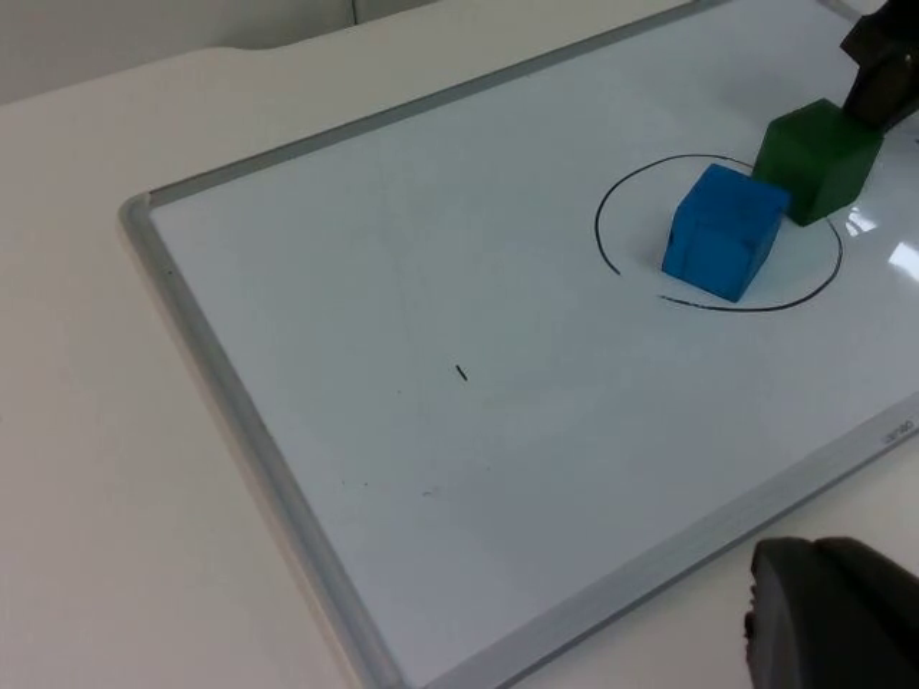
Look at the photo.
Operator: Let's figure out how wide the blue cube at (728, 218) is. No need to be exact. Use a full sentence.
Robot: To fit around the blue cube at (728, 218), the fingers should spread 6 cm.
